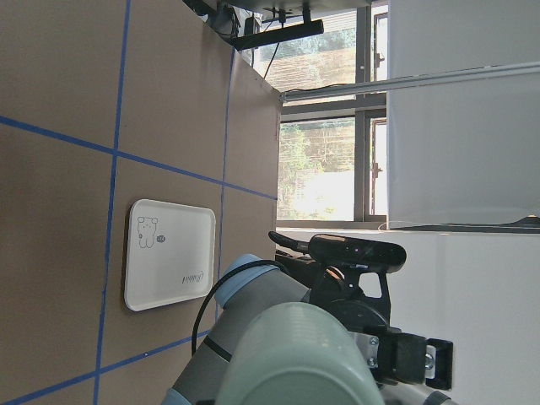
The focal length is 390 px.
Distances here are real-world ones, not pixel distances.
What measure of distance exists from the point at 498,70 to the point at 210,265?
1071mm

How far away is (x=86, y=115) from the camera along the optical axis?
66.8 cm

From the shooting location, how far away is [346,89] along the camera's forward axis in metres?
1.39

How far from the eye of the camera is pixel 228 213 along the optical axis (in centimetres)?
111.3

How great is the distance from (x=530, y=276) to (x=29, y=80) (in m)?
2.42

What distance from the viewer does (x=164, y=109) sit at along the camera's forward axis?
860 mm

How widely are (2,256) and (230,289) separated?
34.7cm

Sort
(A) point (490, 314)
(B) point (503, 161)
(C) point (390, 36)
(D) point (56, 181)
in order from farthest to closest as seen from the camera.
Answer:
(C) point (390, 36), (B) point (503, 161), (A) point (490, 314), (D) point (56, 181)

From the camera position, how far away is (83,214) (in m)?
0.66

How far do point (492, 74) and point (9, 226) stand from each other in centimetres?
135.2

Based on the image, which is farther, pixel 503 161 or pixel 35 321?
pixel 503 161

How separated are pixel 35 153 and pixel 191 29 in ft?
1.73

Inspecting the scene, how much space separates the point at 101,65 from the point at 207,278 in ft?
1.81

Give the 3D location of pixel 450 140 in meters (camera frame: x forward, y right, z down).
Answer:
(2.464, 1.133, -0.401)

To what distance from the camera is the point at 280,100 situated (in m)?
1.47

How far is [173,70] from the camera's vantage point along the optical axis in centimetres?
88.4

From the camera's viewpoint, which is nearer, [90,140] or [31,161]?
[31,161]

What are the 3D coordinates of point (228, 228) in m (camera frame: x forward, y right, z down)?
(1.113, -0.119, 0.068)

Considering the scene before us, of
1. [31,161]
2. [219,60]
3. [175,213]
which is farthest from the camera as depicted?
[219,60]

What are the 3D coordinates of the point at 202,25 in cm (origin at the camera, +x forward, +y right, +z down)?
(99.1, -17.2, -45.2)

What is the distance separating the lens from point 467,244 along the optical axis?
7.443 feet

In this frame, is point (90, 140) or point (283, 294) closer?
point (283, 294)

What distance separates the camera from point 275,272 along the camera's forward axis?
0.43 meters
